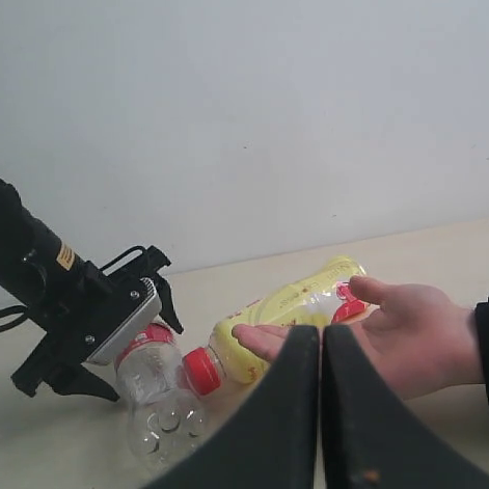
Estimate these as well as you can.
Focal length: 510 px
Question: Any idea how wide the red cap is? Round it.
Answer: 2 cm

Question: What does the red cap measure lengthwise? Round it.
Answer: 4 cm

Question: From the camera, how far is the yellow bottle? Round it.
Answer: 47 cm

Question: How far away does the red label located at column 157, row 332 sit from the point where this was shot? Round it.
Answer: 48 cm

